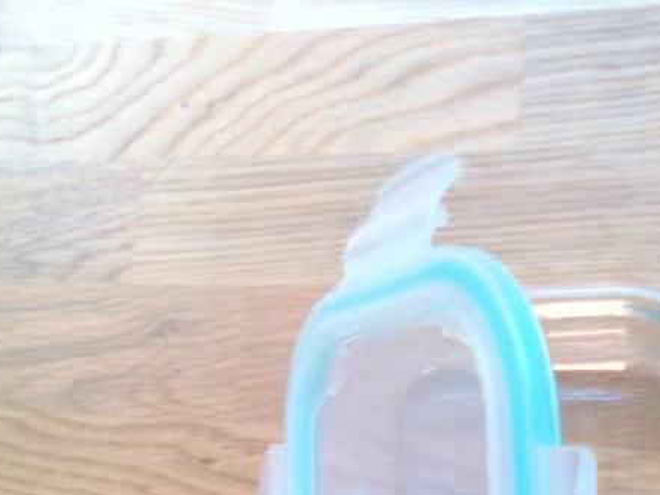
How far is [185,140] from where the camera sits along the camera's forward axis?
360 millimetres

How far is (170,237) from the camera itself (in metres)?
0.354

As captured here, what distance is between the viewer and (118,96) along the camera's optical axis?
37.4 cm

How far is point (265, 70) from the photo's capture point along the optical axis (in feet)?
1.163

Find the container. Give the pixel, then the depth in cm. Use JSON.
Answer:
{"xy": [659, 419], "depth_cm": 28.3}

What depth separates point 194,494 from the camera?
0.331 m

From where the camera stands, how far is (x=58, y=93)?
1.260 ft

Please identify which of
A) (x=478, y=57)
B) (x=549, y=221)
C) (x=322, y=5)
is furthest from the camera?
(x=322, y=5)

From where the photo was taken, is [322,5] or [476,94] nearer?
[476,94]

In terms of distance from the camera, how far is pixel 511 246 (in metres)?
0.309

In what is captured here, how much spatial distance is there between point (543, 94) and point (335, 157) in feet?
0.261

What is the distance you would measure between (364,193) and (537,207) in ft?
0.210

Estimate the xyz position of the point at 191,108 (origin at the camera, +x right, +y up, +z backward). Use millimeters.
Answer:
(-56, 56, -362)

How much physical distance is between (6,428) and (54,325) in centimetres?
4.4

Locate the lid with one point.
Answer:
[420,448]

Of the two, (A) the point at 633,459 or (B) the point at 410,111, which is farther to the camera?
(B) the point at 410,111

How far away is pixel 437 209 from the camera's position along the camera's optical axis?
0.321 m

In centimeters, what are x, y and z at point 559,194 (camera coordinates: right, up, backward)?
(8.0, 1.8, -30.7)
